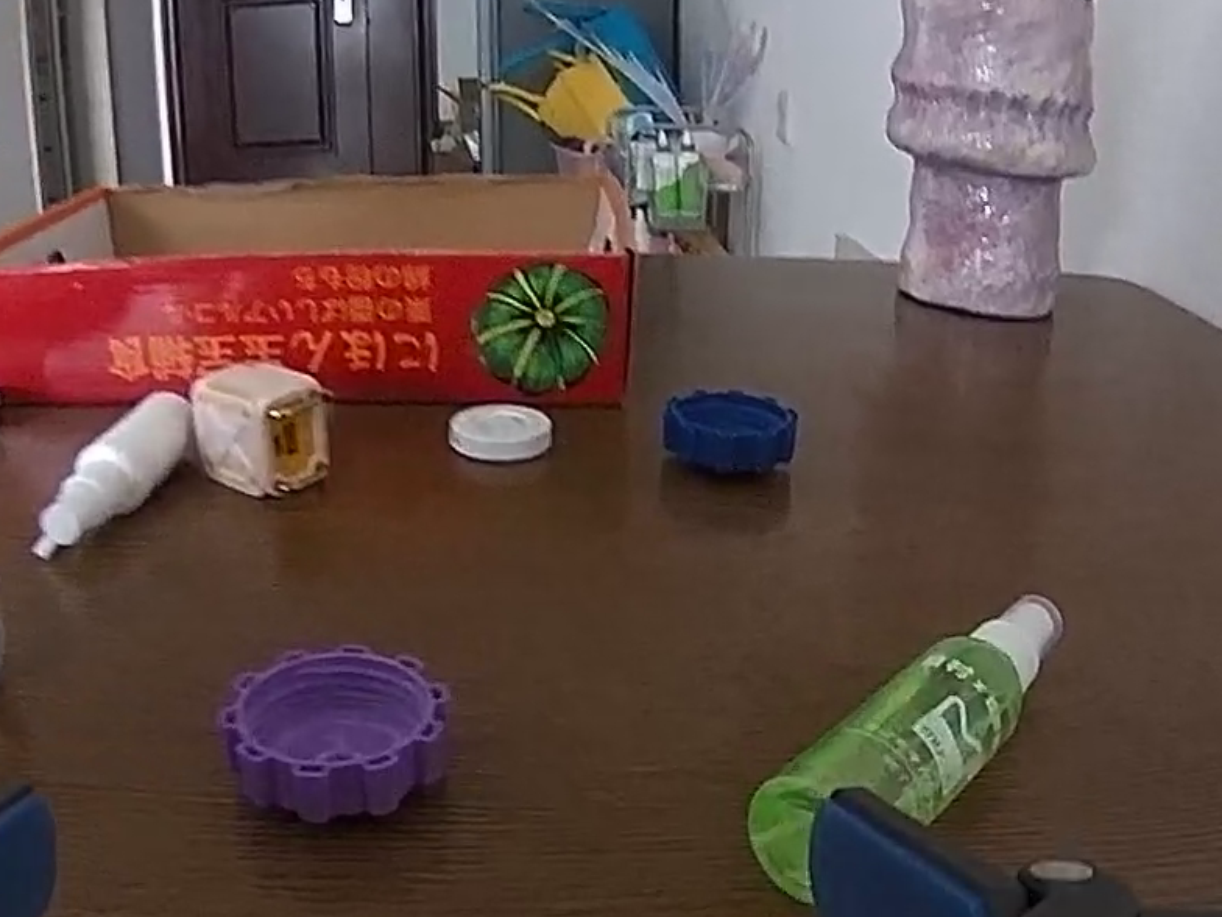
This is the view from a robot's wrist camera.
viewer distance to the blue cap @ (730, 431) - 42.8 centimetres
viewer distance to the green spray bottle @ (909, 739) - 23.8 centimetres
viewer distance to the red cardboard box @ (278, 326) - 50.5 centimetres
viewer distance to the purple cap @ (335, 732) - 27.7 centimetres
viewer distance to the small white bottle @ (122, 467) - 40.8 centimetres
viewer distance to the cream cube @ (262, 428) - 41.6 centimetres
